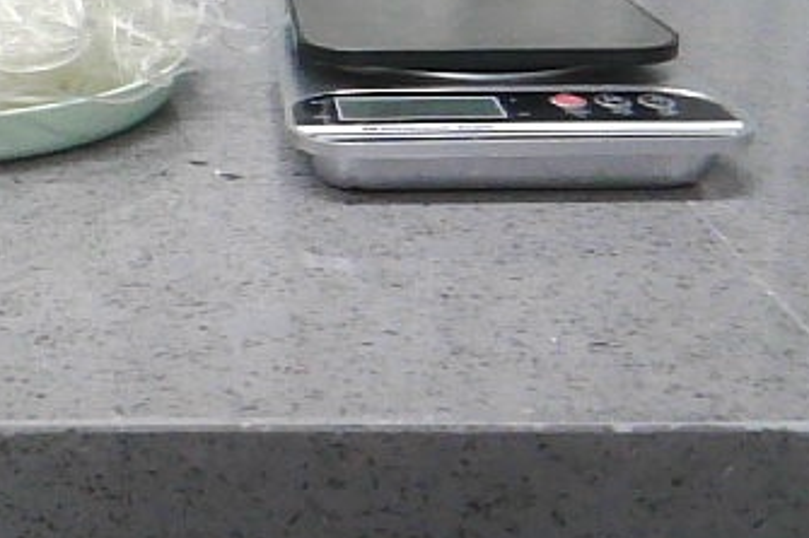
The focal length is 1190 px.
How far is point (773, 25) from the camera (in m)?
0.886
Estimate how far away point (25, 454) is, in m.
0.260
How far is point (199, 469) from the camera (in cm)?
26.1
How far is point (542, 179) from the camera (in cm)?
37.0
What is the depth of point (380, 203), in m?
0.374
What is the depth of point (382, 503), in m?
0.265
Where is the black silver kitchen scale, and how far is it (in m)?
(402, 78), 0.422 m
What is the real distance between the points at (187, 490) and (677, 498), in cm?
10.9
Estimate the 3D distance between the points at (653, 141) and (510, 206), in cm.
4.8
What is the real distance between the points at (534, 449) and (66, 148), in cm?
21.0
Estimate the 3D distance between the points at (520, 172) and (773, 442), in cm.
13.1
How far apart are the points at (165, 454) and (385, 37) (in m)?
0.677
